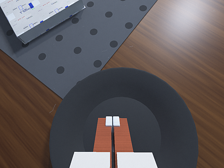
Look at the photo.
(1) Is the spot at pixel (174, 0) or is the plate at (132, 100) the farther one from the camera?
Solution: The spot at pixel (174, 0), it's more distant.
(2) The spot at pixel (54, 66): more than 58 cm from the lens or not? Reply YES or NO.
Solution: NO.
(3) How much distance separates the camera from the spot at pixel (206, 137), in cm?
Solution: Close to 22.6 cm.
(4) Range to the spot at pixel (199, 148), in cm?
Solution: Roughly 22.3 cm.
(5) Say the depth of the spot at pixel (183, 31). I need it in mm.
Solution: 282 mm.
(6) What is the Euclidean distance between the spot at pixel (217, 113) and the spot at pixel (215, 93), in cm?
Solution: It comes to 3.1 cm.
